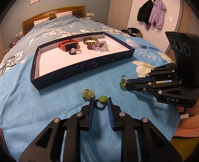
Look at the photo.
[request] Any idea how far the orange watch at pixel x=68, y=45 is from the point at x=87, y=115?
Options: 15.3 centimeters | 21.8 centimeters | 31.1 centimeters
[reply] 21.8 centimeters
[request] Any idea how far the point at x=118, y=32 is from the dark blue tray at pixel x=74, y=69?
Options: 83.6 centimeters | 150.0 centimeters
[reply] 83.6 centimeters
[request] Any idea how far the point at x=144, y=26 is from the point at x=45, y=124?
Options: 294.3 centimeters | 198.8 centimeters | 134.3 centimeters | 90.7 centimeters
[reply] 198.8 centimeters
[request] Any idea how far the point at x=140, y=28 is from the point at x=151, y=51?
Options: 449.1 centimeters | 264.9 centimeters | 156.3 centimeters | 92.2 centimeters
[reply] 156.3 centimeters
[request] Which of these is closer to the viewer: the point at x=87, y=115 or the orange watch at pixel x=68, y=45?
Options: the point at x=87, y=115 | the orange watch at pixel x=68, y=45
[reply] the point at x=87, y=115
